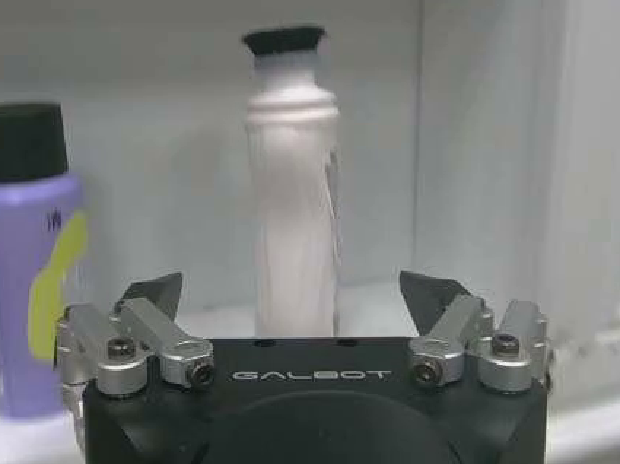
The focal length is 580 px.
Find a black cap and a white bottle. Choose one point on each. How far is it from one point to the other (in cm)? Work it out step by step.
Black cap: at (16, 137), depth ≈ 20.7 cm
White bottle: at (292, 120), depth ≈ 22.2 cm
Gap across the image ≈ 10.1 cm
Depth gap = 22.2 - 20.7 = 1.5 cm
Straight-line distance = sqrt(gap across the image^2 + depth gap^2) = sqrt(10.1^2 + 1.5^2) = 10.2 cm
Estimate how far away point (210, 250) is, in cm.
30.6
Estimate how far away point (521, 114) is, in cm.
24.5
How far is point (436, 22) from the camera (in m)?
0.301
